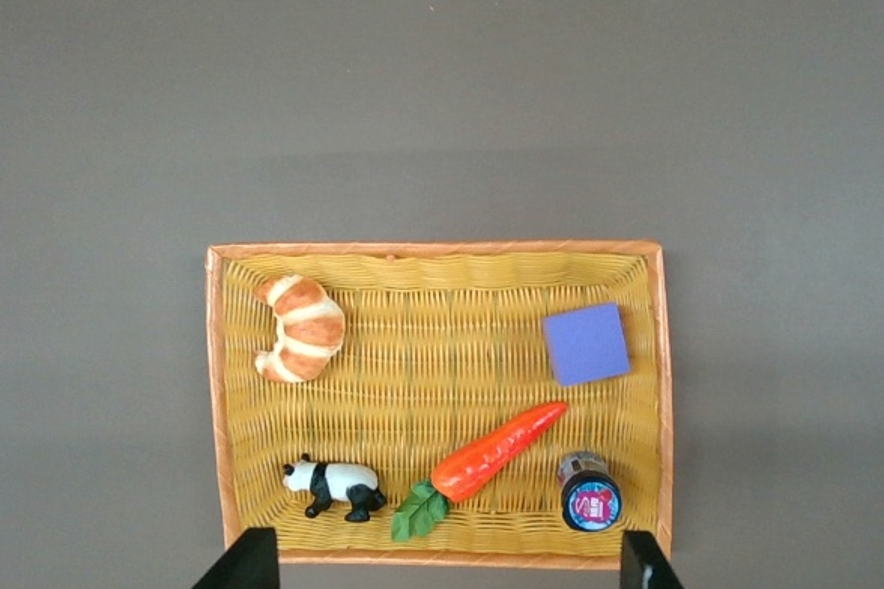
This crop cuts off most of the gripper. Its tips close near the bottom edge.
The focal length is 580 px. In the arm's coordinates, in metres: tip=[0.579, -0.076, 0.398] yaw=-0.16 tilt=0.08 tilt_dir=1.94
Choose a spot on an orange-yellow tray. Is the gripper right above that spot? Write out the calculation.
Orange-yellow tray: pixel (436, 251)
Where the gripper would land: (493, 402)
Gap right in the image ≈ -0.044 m
Gap up in the image ≈ 0.136 m
Image right, in the arm's axes = (cos(yaw), sin(yaw)) = (cos(-0.16), sin(-0.16)) = (0.987, -0.159)
Image up, in the arm's axes = (-sin(yaw), cos(yaw)) = (0.159, 0.987)
Move = gap right * image right + gap up * image up = -0.044 * (0.987, -0.159) + 0.136 * (0.159, 0.987) = (-0.022, 0.141) m
Target = tip + move = (0.579, -0.076) + (-0.022, 0.141) = (0.557, 0.065) m
Length of the move = sqrt((-0.022)^2 + 0.141^2) = 0.143 m
Lined up (within 0.02 m)? 0.143 >= 0.02, so no
